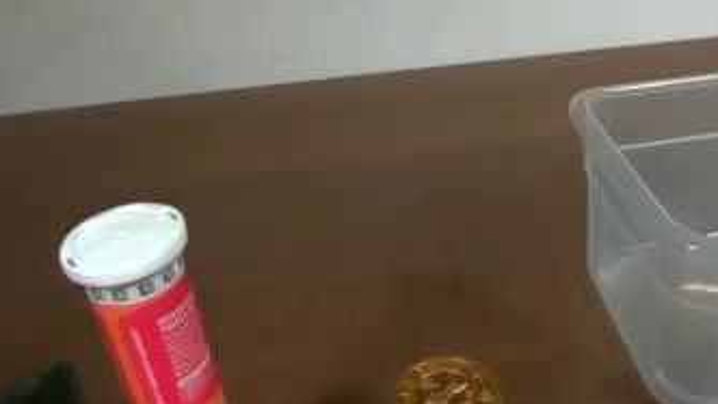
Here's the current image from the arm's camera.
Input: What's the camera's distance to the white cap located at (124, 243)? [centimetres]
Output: 19.7cm
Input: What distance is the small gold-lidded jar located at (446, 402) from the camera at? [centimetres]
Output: 24.4cm
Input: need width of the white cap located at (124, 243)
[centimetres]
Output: 3.3cm
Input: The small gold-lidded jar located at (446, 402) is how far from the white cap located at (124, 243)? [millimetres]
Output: 120mm
